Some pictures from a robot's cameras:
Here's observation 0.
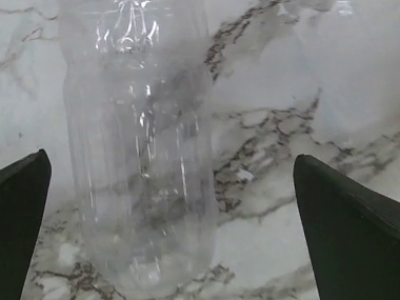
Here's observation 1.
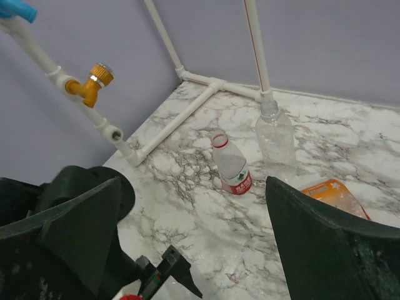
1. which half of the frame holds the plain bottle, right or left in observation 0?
Left.
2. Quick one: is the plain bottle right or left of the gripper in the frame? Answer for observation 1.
Right.
